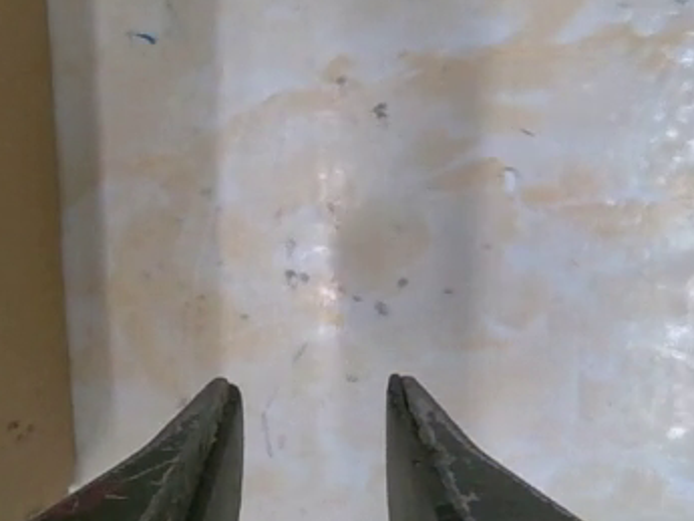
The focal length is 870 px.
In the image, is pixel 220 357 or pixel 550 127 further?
pixel 220 357

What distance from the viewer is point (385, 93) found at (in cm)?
18.2

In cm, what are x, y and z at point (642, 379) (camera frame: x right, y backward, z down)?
(6.3, -18.7, 2.6)

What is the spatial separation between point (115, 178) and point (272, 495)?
84 mm

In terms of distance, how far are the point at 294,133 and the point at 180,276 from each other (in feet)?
0.14

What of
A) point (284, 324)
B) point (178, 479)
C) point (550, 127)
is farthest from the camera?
point (284, 324)

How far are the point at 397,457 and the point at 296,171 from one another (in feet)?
0.26

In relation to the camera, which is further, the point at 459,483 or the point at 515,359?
the point at 515,359

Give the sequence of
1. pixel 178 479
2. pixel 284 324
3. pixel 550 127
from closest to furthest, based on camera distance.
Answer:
pixel 178 479, pixel 550 127, pixel 284 324

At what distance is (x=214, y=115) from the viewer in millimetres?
189

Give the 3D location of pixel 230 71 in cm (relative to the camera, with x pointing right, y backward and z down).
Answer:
(-2.5, -18.6, -4.0)

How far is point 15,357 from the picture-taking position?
186 millimetres

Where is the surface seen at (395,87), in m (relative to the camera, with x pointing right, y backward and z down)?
(0.010, -0.181, -0.036)

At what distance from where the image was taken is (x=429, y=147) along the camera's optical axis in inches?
7.19

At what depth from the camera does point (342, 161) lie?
0.612ft

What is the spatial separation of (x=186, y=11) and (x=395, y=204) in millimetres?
60

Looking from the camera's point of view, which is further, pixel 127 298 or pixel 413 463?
pixel 127 298

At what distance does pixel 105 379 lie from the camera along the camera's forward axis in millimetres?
210

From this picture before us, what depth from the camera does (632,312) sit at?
7.23 inches

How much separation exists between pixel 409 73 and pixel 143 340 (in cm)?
8.8

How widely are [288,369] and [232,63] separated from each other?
0.228 feet

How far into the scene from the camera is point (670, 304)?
0.18 metres

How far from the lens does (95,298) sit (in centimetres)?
20.5
